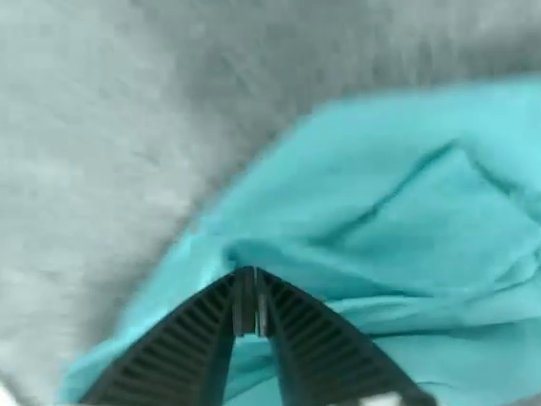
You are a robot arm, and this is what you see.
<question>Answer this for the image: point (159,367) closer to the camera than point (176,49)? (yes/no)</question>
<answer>yes</answer>
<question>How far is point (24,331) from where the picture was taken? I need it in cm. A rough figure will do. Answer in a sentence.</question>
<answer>The z-distance from the camera to point (24,331) is 20 cm.</answer>
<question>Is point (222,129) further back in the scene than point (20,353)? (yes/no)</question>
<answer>no</answer>
